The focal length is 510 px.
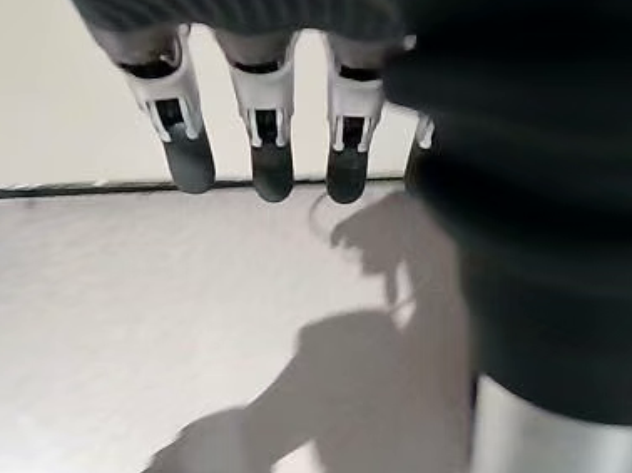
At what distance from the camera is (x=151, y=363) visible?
595mm

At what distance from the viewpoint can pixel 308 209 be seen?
2.477 ft

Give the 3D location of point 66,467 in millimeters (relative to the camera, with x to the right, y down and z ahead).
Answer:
(-276, 252, 521)

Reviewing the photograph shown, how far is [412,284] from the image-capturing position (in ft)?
2.42

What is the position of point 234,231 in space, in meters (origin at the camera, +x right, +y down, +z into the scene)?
(-0.111, -0.006, 0.706)

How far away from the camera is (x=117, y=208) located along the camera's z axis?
0.67m

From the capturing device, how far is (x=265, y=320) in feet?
2.16

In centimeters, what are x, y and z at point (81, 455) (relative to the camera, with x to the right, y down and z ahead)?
(-26.2, 24.2, 53.0)

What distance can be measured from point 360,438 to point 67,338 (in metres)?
0.38

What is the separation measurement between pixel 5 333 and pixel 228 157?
0.33 metres

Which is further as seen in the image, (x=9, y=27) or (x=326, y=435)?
(x=326, y=435)

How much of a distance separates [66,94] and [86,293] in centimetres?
22.5

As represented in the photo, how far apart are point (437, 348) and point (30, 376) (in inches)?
20.25

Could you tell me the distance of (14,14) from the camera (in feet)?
1.42

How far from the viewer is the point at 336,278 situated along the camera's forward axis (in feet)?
2.35

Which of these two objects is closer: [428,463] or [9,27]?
[9,27]

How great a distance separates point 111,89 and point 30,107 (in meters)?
0.08

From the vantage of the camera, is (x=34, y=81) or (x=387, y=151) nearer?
(x=34, y=81)

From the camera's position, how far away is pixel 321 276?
0.71m

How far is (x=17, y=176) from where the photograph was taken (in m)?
0.61
